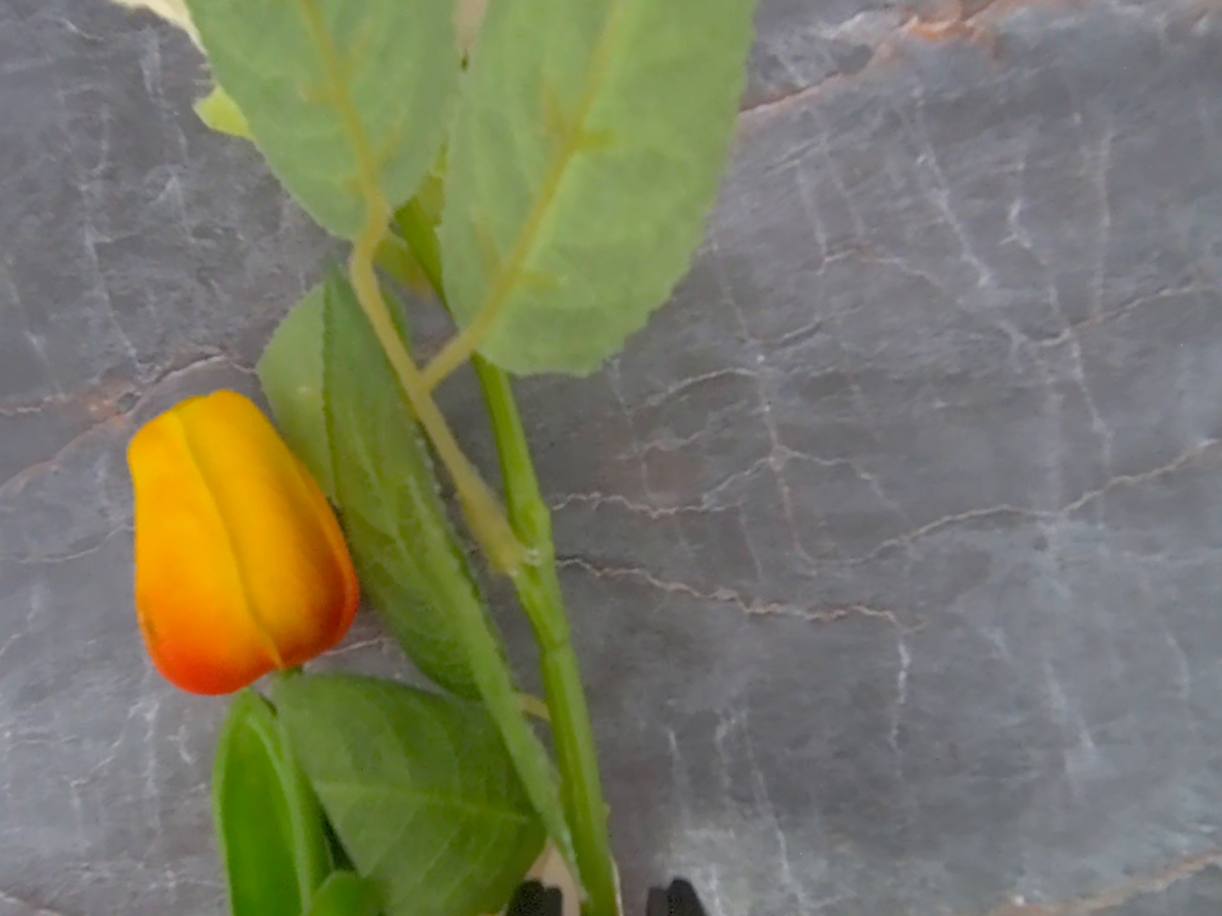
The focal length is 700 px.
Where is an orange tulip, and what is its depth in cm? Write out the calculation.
Position in the image: (231, 545)
Endpoints: (169, 410), (278, 670)
Size in pixels = sqrt((278 - 169)**2 + (670 - 410)**2) = 282 px
True size ~ 4.2 cm
Depth = focal length * true size / size in pixels = 700 * 4.2 / 282 = 10.4 cm
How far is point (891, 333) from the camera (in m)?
0.111
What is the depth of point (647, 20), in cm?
6.5
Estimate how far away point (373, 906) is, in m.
0.091
